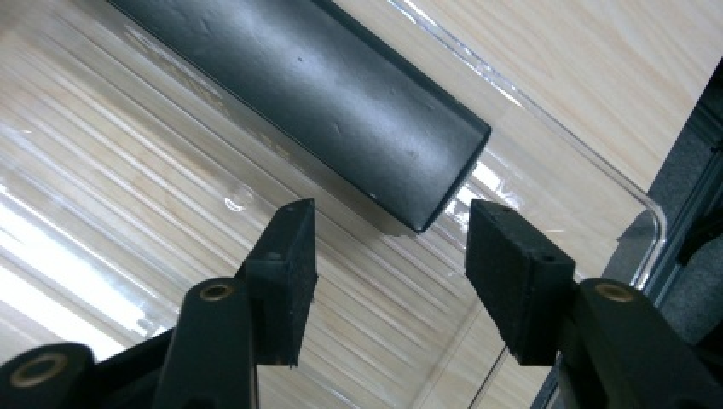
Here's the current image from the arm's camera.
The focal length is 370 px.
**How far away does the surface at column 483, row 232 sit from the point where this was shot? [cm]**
9.2

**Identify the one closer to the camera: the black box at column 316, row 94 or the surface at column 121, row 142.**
black box at column 316, row 94

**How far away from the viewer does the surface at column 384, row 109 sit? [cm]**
13.1

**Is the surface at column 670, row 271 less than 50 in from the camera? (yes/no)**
yes

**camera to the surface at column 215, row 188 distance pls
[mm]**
173

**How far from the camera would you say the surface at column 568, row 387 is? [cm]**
6.6

